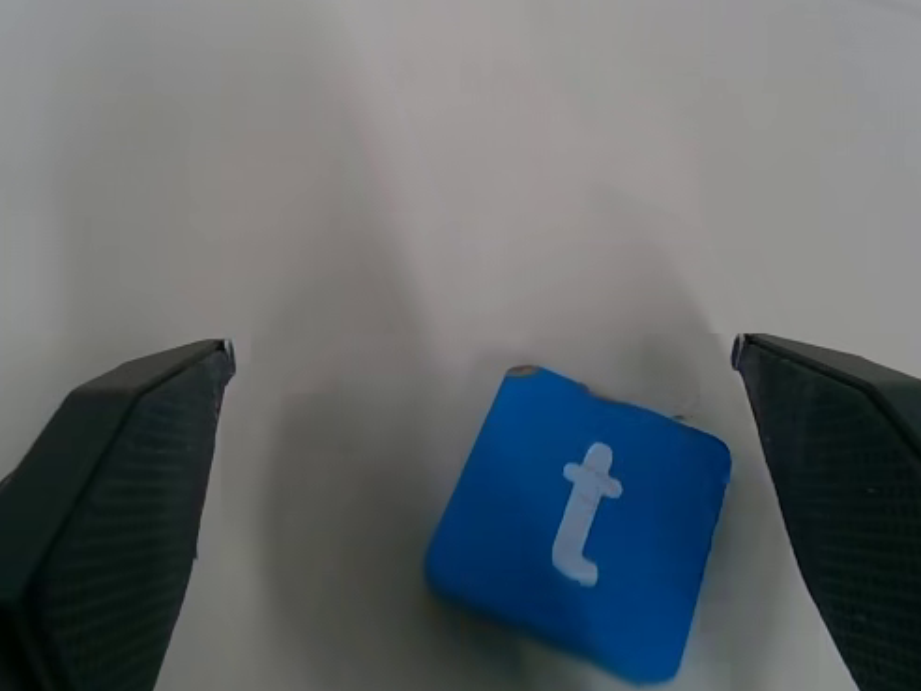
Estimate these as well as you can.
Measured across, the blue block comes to three centimetres.
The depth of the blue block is nine centimetres.
